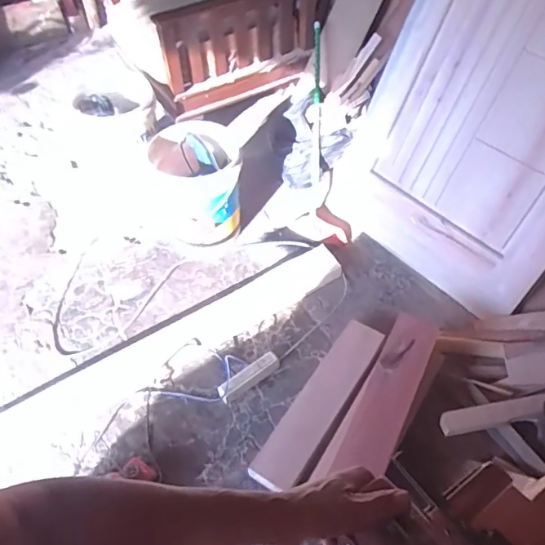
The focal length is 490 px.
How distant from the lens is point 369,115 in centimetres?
180.3

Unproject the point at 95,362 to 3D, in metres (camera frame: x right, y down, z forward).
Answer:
(-0.534, 0.273, 1.486)

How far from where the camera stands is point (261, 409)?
1444 mm

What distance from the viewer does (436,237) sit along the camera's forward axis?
65.60 inches

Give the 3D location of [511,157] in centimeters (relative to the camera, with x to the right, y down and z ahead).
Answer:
(70.9, -34.0, 146.6)

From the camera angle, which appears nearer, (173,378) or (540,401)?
(540,401)

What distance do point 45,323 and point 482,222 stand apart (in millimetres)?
1448

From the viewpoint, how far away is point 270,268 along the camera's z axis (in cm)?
173.4

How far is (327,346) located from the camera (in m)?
1.540

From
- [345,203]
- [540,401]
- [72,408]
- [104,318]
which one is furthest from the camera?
[345,203]

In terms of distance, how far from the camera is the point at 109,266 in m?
1.781

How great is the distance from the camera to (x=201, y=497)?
18.03 inches

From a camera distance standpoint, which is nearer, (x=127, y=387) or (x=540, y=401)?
(x=540, y=401)

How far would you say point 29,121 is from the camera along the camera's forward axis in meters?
2.220

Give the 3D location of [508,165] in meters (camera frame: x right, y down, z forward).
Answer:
(0.709, -0.322, 1.479)

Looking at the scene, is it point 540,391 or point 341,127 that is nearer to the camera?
point 540,391

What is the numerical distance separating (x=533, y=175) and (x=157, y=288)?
4.050ft

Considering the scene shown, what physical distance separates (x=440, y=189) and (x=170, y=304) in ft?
3.234

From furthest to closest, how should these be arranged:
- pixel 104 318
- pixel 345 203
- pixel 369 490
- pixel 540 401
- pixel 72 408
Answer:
1. pixel 345 203
2. pixel 104 318
3. pixel 72 408
4. pixel 540 401
5. pixel 369 490

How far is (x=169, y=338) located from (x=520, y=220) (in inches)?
44.46

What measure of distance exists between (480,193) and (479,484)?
3.682ft

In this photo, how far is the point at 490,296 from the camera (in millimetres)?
1566

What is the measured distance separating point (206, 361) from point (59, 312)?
1.819ft
